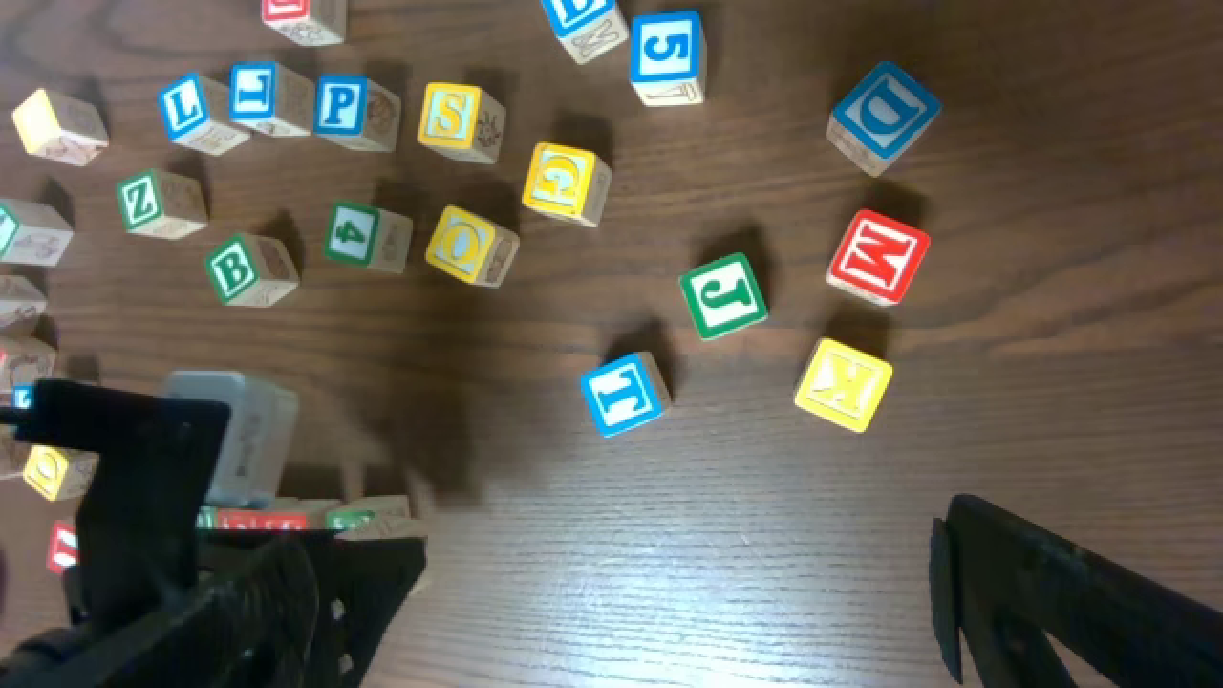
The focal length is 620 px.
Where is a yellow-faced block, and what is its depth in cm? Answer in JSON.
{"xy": [847, 375], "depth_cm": 25.0}
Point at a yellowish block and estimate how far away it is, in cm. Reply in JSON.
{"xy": [472, 245], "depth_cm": 29.5}
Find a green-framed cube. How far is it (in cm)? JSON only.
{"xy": [723, 297], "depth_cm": 26.4}
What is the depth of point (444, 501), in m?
0.334
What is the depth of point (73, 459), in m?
0.374
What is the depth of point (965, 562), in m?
0.087
